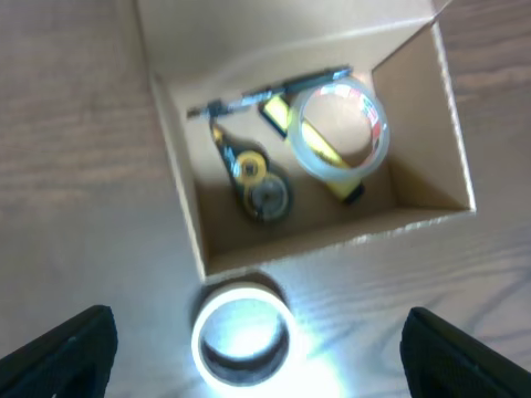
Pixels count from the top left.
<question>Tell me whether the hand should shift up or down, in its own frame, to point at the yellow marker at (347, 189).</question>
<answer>down</answer>
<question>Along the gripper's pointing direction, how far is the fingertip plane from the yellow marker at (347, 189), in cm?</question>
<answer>21.9 cm</answer>
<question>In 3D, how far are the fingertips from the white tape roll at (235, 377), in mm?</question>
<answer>255 mm</answer>
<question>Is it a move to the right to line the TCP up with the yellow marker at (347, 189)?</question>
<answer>yes</answer>
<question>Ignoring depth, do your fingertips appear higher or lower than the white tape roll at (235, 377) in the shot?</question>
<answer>higher</answer>
